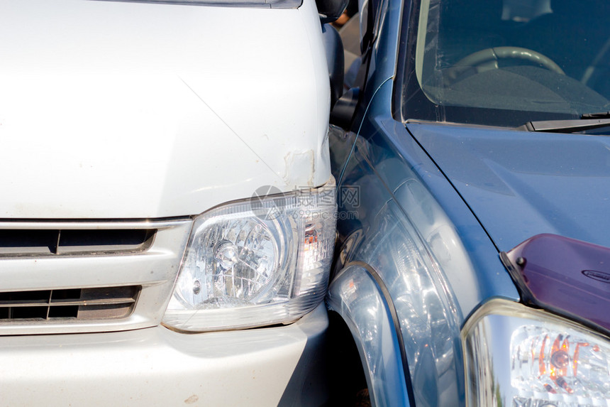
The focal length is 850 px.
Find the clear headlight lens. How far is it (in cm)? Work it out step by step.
Location: (255, 263)
Opposite edges: (163, 322), (335, 210)
Apparent size = sqrt((335 - 163)^2 + (322 - 210)^2) = 205 px
True size ≈ 42.0 cm
Depth = focal length * true size / apparent size = 850 * 42.0 / 205 = 174.1 cm
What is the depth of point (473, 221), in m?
1.619
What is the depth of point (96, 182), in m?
1.607
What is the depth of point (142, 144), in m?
1.633
